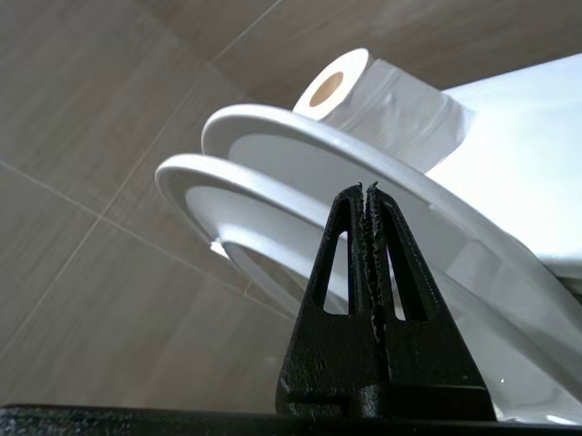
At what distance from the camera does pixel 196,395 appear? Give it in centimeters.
76.1 cm

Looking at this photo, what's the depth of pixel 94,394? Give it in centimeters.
67.9 cm

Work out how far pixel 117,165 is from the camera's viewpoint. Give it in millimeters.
684 mm

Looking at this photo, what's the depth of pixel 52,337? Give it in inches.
25.6 in

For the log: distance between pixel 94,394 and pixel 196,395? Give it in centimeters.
17.5 cm

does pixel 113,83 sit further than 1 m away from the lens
No

